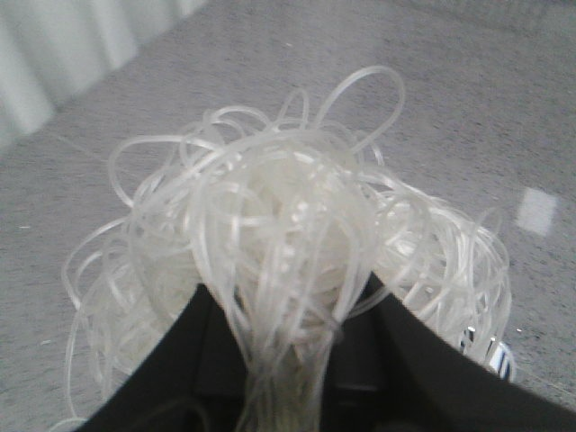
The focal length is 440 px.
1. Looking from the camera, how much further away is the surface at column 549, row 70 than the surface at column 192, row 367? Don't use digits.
Forty-five centimetres
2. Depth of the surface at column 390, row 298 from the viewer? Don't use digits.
Nine centimetres
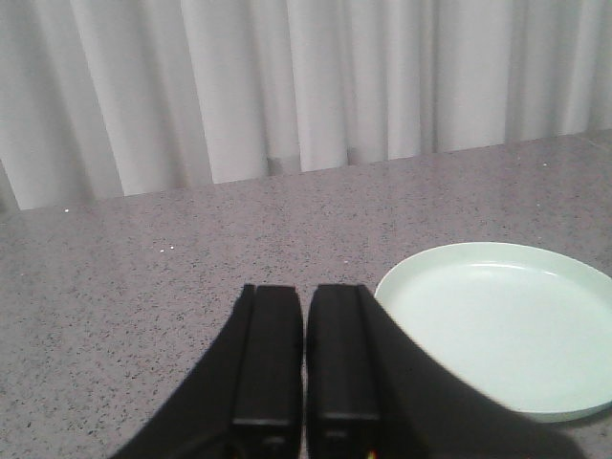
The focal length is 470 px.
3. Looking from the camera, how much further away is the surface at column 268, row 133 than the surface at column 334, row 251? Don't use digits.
Twenty-two centimetres
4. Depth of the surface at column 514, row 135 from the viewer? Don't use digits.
Seventy-three centimetres
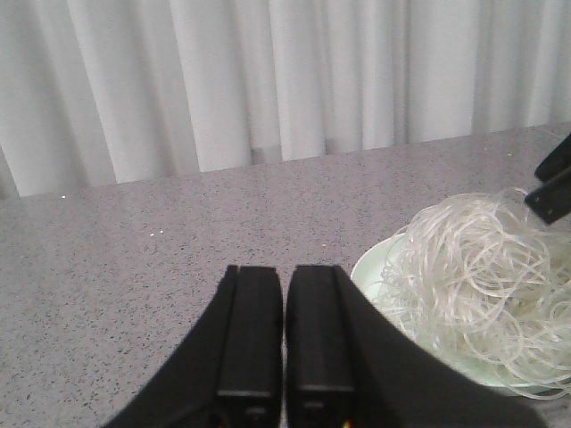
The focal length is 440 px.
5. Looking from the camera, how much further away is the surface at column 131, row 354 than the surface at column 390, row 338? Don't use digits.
Twenty-seven centimetres
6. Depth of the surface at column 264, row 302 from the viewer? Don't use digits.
Ten centimetres
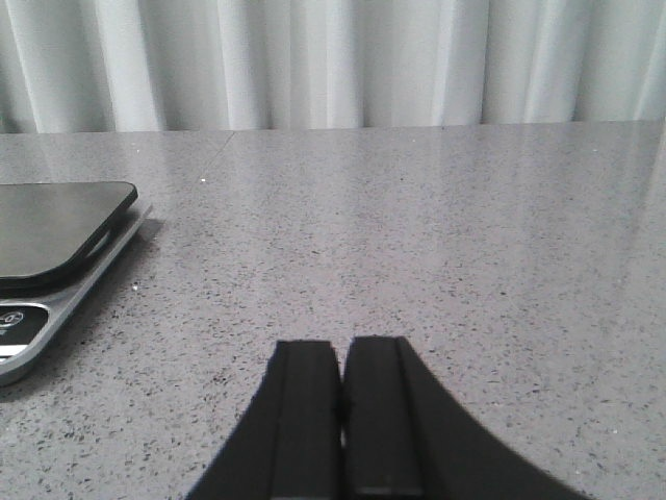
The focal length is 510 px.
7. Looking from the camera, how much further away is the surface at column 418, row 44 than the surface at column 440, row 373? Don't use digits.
Forty-one centimetres
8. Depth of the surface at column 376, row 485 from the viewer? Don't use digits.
Seven centimetres
